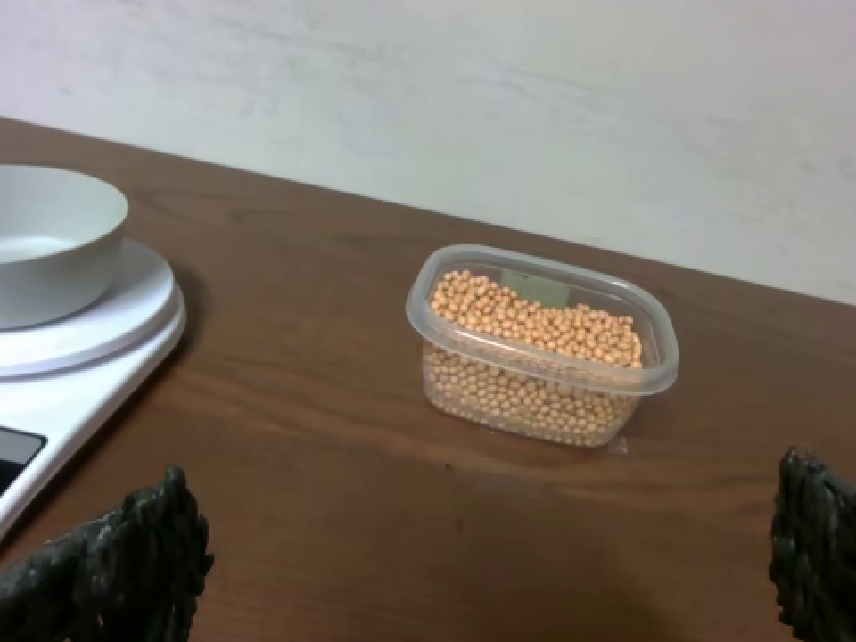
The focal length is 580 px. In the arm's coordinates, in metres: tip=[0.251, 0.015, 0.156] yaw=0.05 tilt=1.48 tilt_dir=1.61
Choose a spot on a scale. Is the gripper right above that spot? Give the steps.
Scale: pixel (18, 391)
Going straight down, the gripper lands: below the picture
Error right in the picture ≈ -0.207 m
Error up in the picture ≈ 0.163 m
Picture right, in the arm's axes = (cos(yaw), sin(yaw)) = (cos(0.05), sin(0.05)) = (0.999, 0.050)
Picture up, in the arm's axes = (-sin(yaw), cos(yaw)) = (-0.050, 0.999)
Move = error right × picture right + error up × picture up = -0.207 × (0.999, 0.050) + 0.163 × (-0.050, 0.999) = (-0.215, 0.152) m
Target = tip + move = (0.251, 0.015) + (-0.215, 0.152) = (0.036, 0.167) m
Length of the move = √((-0.215)² + 0.152²) = 0.263 m
Lined up (within 0.02 m)? 0.263 ≥ 0.02, so no
